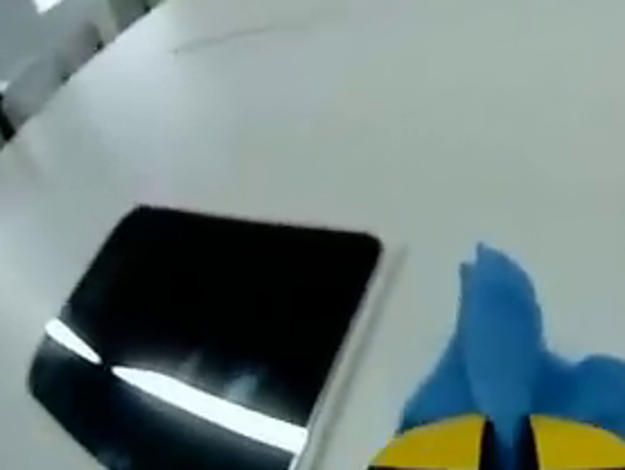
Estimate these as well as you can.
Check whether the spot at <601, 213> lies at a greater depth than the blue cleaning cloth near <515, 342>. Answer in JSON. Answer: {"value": true}
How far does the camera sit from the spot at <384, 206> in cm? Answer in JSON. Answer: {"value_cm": 24.7}
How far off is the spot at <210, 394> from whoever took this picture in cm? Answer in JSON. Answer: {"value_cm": 20.8}
